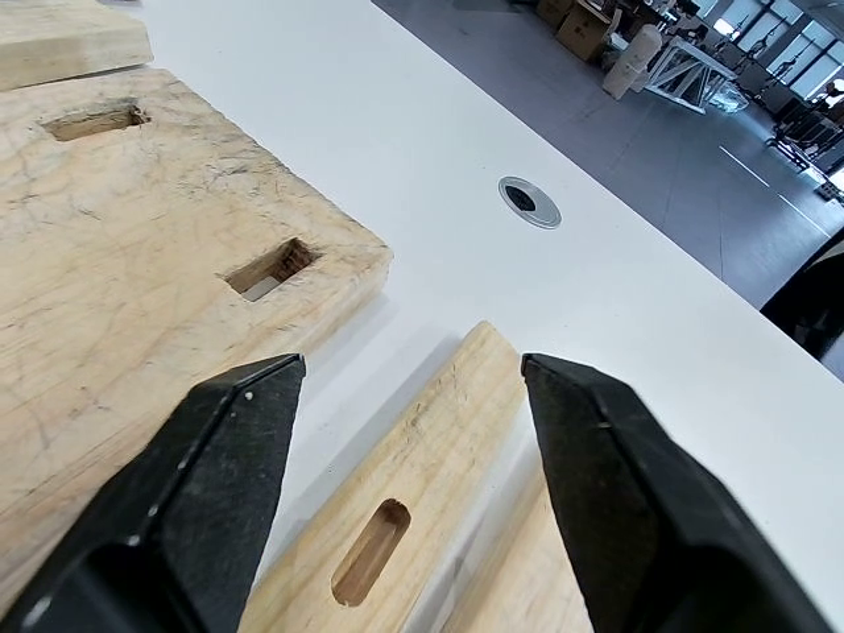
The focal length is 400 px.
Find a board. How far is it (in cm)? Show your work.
Pixel: (352, 574)
Endpoints: (356, 470), (445, 545)
Apparent span = √((445 − 356)² + (545 − 470)²) = 116 px
Actual span ≈ 3.5 cm
Distance = focal length × actual span / apparent span = 400 × 3.5 / 116 = 12.1 cm
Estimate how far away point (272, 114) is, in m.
0.24
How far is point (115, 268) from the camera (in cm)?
12.1
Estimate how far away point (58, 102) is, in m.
0.15
